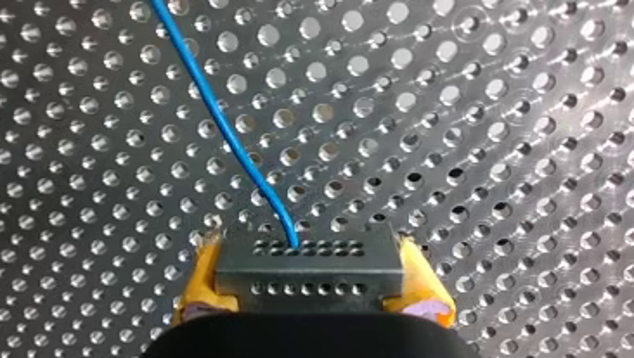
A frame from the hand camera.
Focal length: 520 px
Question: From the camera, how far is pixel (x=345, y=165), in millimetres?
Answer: That's 262 millimetres.

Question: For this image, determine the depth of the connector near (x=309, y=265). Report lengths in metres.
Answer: The camera is 0.122 metres from the connector near (x=309, y=265).

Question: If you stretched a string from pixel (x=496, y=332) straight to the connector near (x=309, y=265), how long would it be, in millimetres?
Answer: About 199 millimetres.

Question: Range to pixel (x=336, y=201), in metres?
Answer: I'd say 0.269 metres.

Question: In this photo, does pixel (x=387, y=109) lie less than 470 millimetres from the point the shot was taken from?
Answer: Yes.

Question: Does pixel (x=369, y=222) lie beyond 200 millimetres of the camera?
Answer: Yes.

